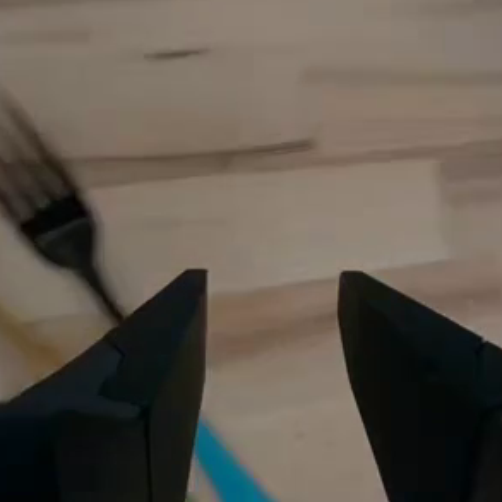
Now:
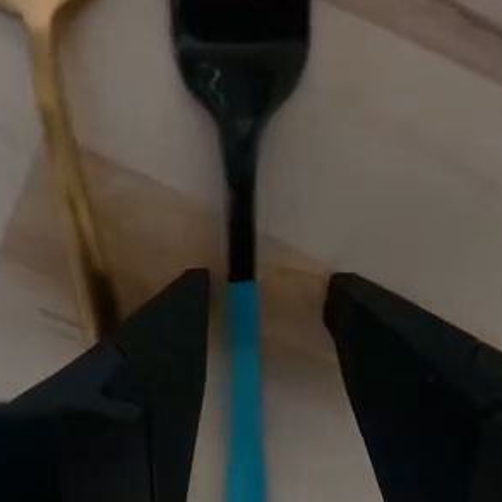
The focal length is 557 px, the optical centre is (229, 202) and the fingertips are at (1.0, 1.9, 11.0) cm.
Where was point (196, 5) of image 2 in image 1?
[28, 225]
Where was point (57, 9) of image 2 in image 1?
out of view
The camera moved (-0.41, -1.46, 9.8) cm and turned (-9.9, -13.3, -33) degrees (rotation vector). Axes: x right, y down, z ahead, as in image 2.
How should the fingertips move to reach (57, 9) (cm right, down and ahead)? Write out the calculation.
In image 1: out of view, so can't triangulate
Depth by eye ≈ 9.7 cm
Right of the camera = (x - centre x) · depth / focal length = (57 - 229) · 9.7 / 557 = -3.0 cm
Down from the camera = (y - centre y) · depth / focal length = (9 - 202) · 9.7 / 557 = -3.4 cm
From the fingertips = (right, down, depth) - fingertips = (-3.0, -3.4, 9.7) - (1.0, 1.9, 11.0) = (-4.0, -5.3, -1.3) cm
Between the fingers? no
